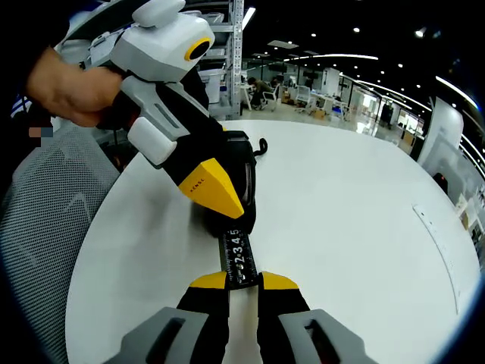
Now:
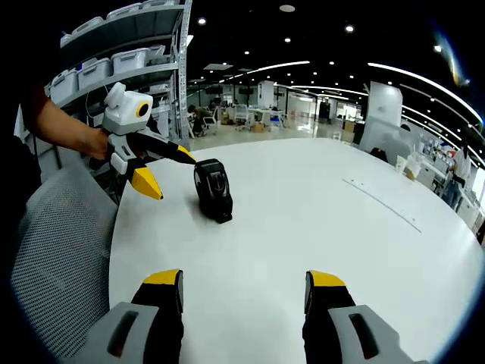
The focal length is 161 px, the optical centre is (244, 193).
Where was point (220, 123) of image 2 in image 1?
[281, 101]
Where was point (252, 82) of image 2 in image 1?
[318, 67]
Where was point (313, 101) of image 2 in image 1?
[376, 102]
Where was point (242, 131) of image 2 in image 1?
[302, 114]
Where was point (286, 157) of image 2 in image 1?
[349, 154]
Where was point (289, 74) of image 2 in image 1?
[355, 67]
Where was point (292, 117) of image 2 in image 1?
[354, 112]
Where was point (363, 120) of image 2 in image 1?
[422, 135]
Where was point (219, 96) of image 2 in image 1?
[282, 75]
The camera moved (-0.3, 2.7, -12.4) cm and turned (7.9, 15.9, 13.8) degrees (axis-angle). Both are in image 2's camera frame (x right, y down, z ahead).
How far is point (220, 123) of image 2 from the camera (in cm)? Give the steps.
Same point in image 1: (281, 101)
Lens distortion: too large to triangulate
Depth ≈ 471.7 cm
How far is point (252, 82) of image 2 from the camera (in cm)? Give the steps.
Same point in image 1: (318, 67)
Lens distortion: too large to triangulate
Depth ≈ 469.6 cm
